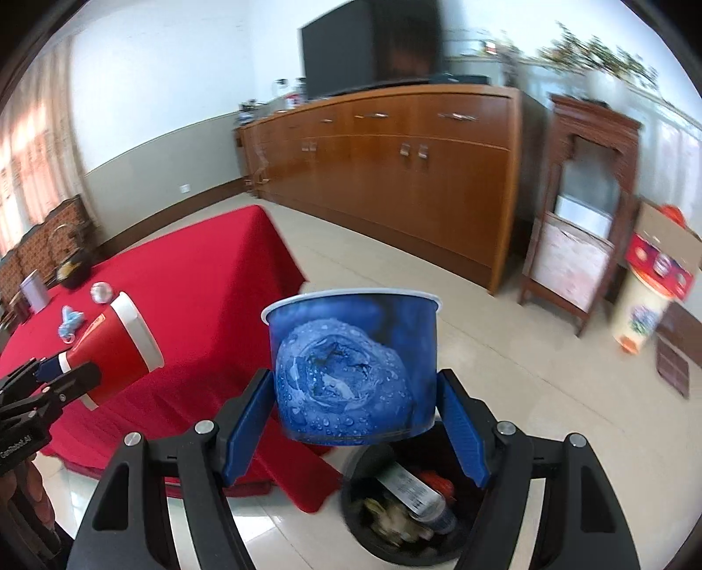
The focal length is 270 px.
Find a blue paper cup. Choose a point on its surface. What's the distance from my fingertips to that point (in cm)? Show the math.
Where the fingertips would meet: at (356, 377), depth: about 12.9 cm
Blue paper cup: at (354, 355), depth: about 8.4 cm
Forward = object depth - fingertip depth = 8.4 - 12.9 = -4.5 cm
Right of the fingertips: about -0.1 cm
Down from the fingertips: about -2.0 cm
Total distance = sqrt(forward^2 + right^2 + down^2) = sqrt((-4.5)^2 + (-0.1)^2 + (-2.0)^2) = 4.9 cm
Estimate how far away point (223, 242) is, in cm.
46.5
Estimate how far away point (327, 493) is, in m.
0.42
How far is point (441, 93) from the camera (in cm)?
68.7
